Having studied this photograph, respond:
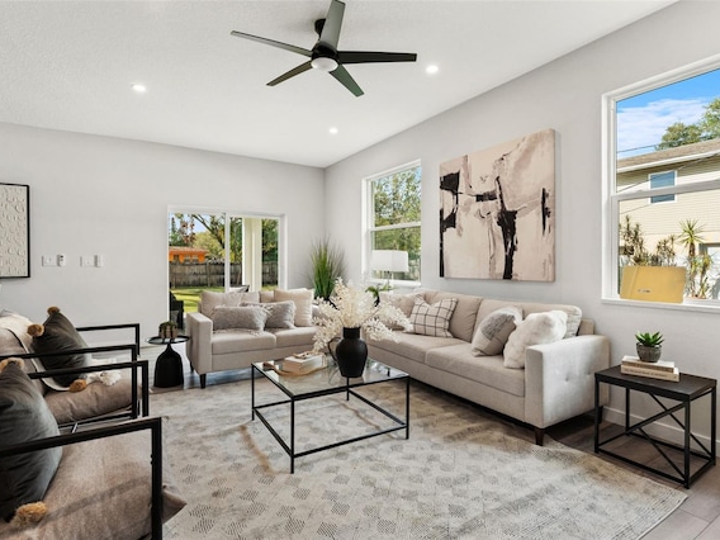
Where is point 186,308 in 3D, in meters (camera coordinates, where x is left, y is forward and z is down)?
(2.50, 5.75, 0.56)

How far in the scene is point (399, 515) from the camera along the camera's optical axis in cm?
182

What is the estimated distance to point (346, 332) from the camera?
8.58 feet

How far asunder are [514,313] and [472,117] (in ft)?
6.85

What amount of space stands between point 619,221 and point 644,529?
2.02 m

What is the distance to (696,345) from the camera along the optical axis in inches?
98.9

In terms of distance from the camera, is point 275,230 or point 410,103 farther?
point 275,230

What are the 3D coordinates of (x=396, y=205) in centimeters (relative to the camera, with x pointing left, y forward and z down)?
(-47, 530, -84)

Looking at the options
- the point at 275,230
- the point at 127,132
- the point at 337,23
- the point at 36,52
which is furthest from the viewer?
the point at 275,230

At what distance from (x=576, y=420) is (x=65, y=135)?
612 cm

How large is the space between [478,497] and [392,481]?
1.40ft

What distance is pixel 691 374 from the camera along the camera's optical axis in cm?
251

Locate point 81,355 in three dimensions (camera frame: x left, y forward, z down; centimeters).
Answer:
(159, 225, 49)

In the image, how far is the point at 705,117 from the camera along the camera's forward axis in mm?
2616

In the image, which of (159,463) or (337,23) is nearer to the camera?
(159,463)

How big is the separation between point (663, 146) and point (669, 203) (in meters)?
0.40

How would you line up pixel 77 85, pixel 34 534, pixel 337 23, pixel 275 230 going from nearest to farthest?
pixel 34 534 → pixel 337 23 → pixel 77 85 → pixel 275 230

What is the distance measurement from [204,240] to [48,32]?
339cm

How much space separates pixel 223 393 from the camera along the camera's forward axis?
3.45 meters

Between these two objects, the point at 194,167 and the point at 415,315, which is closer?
the point at 415,315

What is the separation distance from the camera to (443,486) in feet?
6.73

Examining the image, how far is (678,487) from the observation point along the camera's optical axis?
2.06 meters

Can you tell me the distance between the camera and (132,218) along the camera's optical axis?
525 cm
